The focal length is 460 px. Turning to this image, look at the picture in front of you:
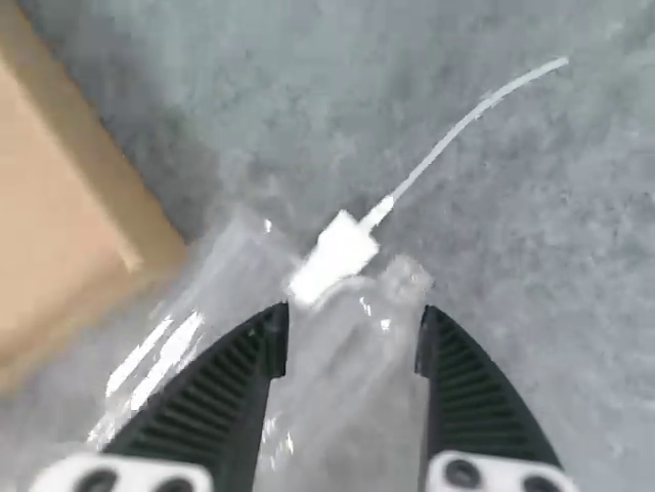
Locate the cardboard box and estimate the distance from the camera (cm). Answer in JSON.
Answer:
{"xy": [60, 205], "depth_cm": 21.1}

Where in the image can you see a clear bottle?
[348,400]

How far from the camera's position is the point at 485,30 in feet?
0.66

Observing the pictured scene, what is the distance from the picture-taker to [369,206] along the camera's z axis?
208 millimetres

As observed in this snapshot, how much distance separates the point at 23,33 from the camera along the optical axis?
191mm

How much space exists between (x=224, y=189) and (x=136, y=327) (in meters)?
0.08

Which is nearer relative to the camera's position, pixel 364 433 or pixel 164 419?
pixel 164 419

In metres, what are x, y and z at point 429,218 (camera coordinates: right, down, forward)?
(0.042, -0.013, 0.208)

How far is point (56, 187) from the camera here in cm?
21.0

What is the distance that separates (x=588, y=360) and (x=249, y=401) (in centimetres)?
17.9

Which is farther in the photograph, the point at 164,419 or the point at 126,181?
the point at 126,181

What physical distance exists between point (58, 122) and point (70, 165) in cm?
2.2

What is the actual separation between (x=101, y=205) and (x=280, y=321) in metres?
0.09

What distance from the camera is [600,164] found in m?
0.20

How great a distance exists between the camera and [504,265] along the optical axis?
21.0 centimetres

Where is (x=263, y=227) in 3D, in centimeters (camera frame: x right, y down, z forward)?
(-3.3, -0.9, 20.9)

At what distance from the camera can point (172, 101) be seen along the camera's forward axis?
205 millimetres

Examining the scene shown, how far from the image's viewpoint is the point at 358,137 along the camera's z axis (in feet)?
0.67
